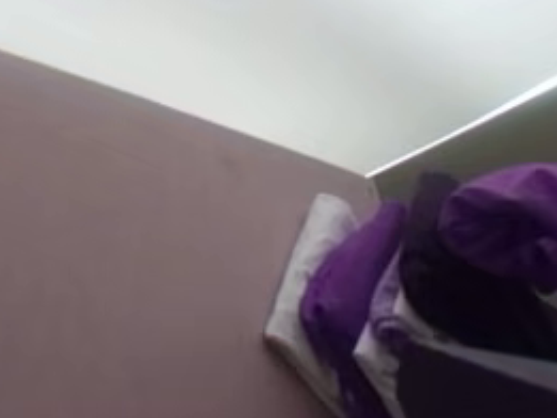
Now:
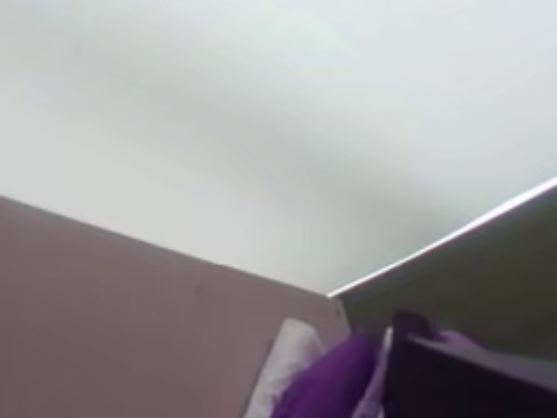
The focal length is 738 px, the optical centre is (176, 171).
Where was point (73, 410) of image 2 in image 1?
[99, 285]
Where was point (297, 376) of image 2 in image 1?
[329, 252]
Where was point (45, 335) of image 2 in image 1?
[68, 205]
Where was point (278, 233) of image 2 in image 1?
[306, 110]
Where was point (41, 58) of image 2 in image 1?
out of view
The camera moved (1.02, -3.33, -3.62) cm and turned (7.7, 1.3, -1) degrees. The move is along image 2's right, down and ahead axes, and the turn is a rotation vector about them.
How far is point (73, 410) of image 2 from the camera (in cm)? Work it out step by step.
In image 1: (99, 285)
Lens distortion: too large to triangulate
Depth by eye ≈ 52.6 cm
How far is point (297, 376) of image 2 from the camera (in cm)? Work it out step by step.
In image 1: (329, 252)
Lens distortion: too large to triangulate
Depth by eye ≈ 70.8 cm
